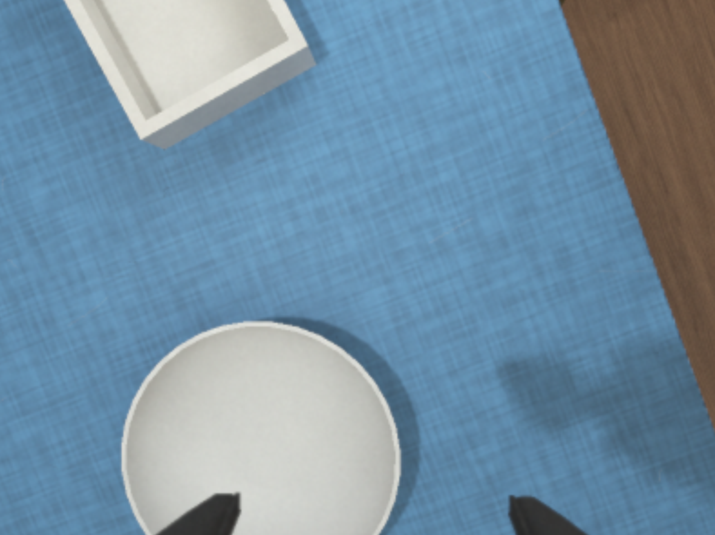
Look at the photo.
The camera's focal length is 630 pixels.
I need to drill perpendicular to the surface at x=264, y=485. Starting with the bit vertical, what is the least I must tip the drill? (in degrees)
2
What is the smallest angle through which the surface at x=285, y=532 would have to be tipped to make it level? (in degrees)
36
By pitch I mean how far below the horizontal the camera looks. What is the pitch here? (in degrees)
86
